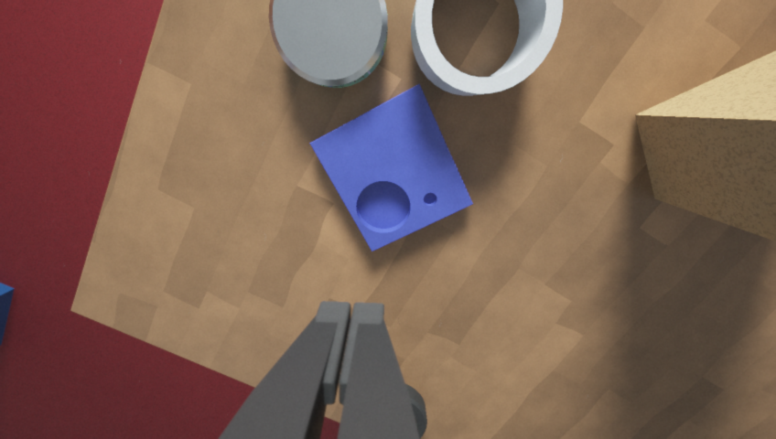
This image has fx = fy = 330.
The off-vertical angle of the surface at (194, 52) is 90 degrees.
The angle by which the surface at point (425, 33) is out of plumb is 90 degrees.
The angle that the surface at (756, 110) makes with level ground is 90 degrees.
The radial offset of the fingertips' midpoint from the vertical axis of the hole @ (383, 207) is 3 cm.
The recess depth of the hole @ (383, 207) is 1 cm.
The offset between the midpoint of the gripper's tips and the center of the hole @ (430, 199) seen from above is 5 cm.
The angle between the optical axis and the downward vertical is 19 degrees.
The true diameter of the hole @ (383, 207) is 5 cm.
